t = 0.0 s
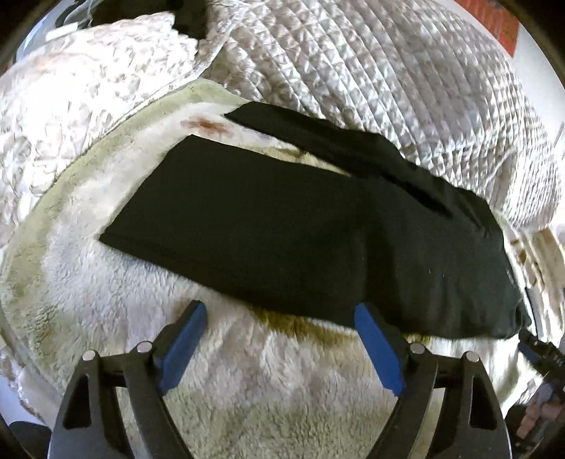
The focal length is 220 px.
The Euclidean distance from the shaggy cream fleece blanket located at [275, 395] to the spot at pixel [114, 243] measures 5.3in.
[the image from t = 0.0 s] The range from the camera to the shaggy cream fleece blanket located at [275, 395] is 3.7in.
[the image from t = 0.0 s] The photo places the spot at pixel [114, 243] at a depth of 4.4in.
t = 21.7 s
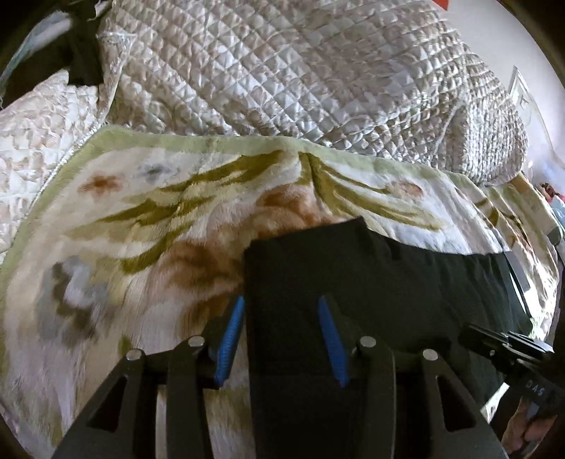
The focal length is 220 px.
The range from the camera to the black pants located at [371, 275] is 6.9in.
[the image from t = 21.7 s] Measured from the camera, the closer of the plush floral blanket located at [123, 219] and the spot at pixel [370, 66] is the plush floral blanket located at [123, 219].
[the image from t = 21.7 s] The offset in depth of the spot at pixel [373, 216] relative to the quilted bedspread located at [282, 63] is -1.8in.
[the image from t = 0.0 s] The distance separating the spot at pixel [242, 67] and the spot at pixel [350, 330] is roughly 17.9in.
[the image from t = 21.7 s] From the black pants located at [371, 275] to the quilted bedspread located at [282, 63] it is 15.5in.
